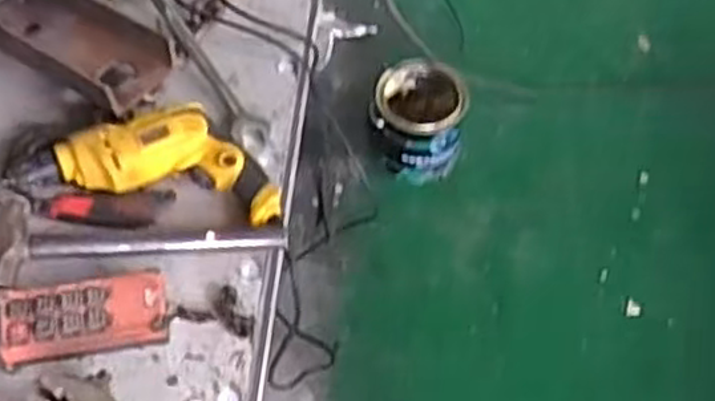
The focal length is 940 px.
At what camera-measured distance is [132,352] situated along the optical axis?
0.930 m

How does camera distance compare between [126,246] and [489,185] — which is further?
[489,185]

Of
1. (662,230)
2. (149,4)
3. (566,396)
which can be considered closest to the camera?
(149,4)

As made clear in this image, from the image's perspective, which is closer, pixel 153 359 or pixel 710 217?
pixel 153 359

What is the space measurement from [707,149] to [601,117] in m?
0.199

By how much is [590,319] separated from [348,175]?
19.15 inches

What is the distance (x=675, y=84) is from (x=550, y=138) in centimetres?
25.5

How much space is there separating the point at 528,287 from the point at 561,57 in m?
0.554

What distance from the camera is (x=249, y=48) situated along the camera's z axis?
116.5 cm

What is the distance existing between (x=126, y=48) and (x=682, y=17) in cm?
128.7

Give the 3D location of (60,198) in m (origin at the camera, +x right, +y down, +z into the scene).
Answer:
(-0.325, -0.002, 1.020)

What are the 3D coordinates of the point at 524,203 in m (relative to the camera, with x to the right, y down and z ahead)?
(0.291, 0.006, 1.642)

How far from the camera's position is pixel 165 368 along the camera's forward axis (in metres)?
0.923

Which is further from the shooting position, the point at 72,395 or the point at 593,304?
the point at 593,304

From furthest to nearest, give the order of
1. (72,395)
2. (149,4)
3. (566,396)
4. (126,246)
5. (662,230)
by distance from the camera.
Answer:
(662,230), (566,396), (149,4), (126,246), (72,395)

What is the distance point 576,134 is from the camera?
1756mm

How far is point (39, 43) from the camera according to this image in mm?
1142

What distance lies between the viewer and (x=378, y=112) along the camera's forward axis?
64.64 inches

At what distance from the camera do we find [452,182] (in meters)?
1.686

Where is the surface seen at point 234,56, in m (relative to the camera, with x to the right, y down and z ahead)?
(-0.152, -0.178, 1.154)

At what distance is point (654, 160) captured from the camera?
1722 millimetres

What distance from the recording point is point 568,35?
1.925 meters

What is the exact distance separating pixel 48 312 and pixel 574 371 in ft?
2.786
